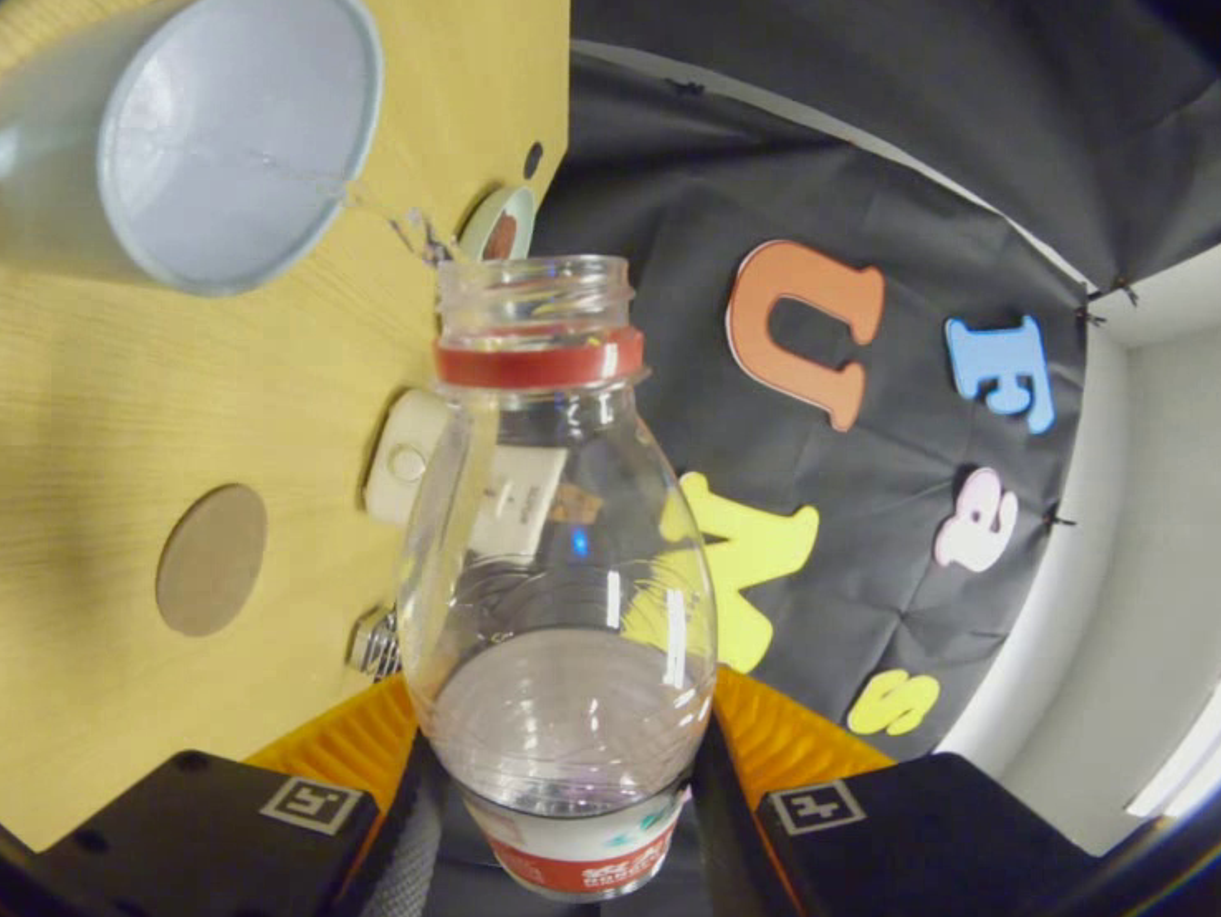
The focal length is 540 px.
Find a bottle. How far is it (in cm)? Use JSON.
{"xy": [558, 603], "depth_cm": 8.5}
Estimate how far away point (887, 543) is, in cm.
90.8
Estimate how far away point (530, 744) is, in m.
0.088
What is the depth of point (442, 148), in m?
0.426
